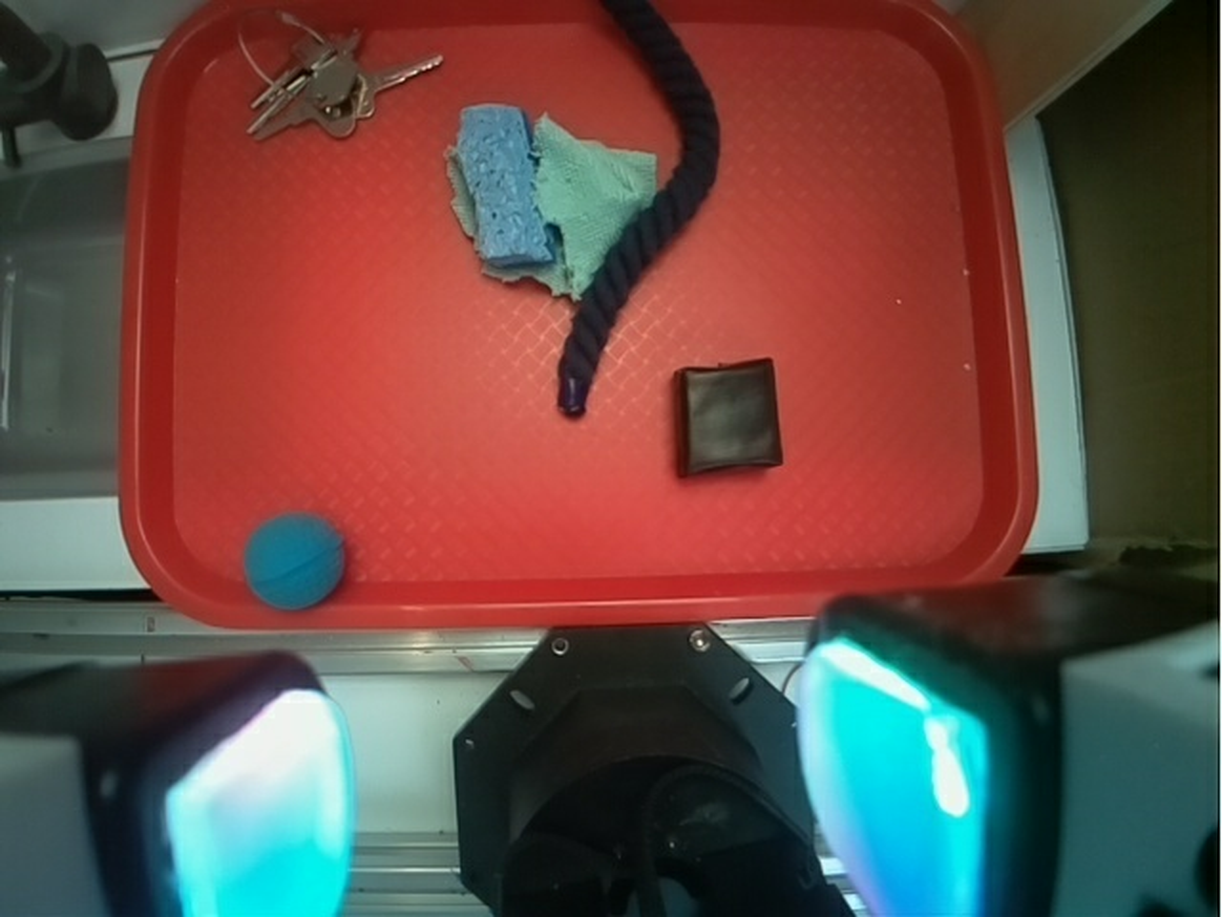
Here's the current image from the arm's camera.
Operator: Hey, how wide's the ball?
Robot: About 3.7 cm across.
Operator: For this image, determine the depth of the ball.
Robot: I'd estimate 24.0 cm.
